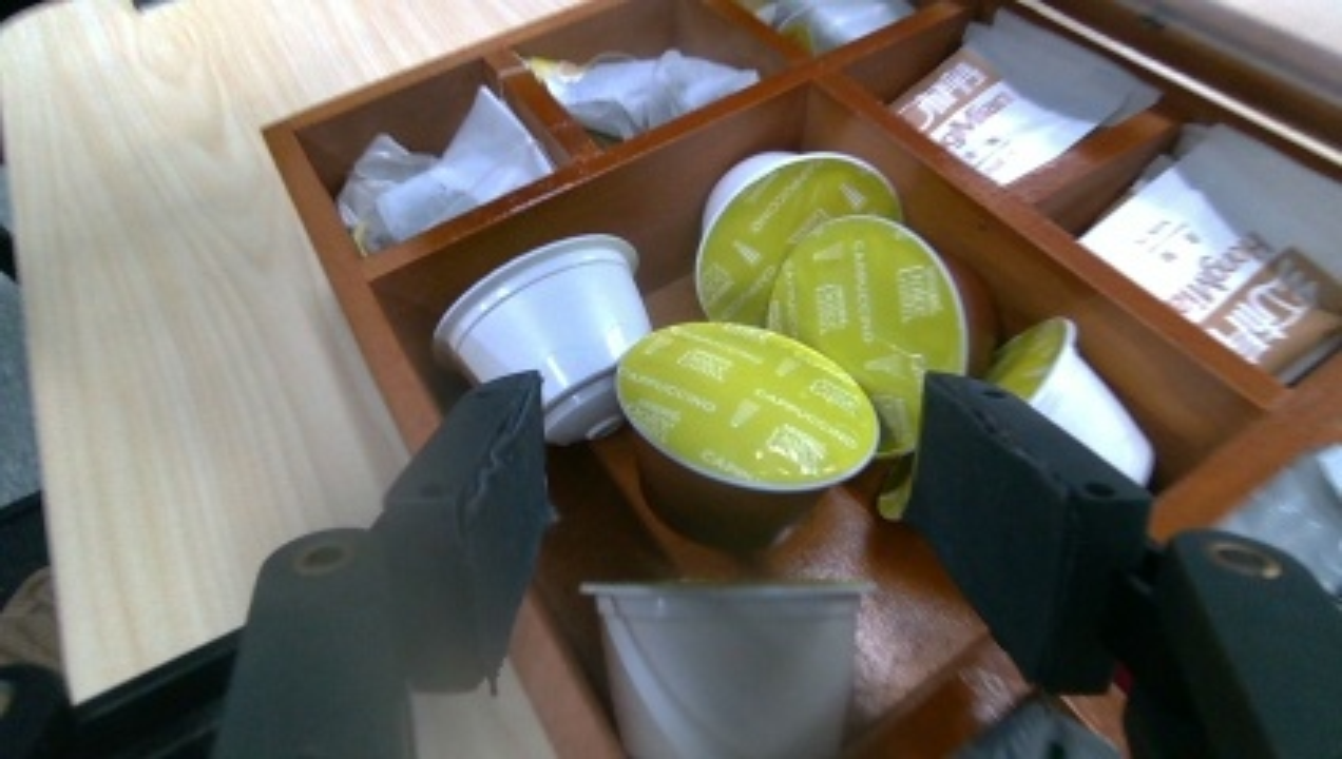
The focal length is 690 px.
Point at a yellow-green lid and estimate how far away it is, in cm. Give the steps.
Pixel: (742, 403)
Opposite edges: (617, 373), (875, 438)
Size in the image = √((875 − 617)² + (438 − 373)²) = 266 px
Actual size ≈ 5.2 cm
Distance = focal length × actual size ÷ size in the image = 690 × 5.2 ÷ 266 = 13.5 cm
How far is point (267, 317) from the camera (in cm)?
20.5
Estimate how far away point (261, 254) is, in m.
0.220
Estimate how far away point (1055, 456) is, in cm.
7.3
